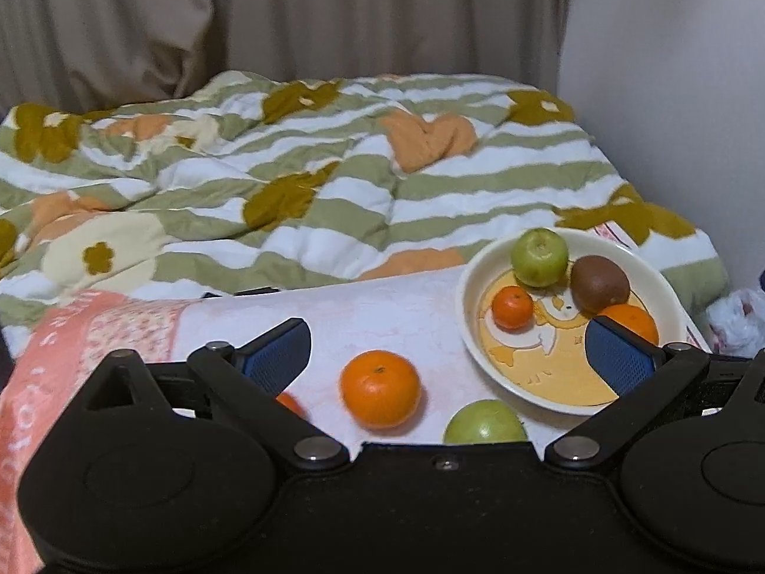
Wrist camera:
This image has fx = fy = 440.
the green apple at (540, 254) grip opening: 2.0 in.
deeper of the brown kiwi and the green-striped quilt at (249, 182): The green-striped quilt.
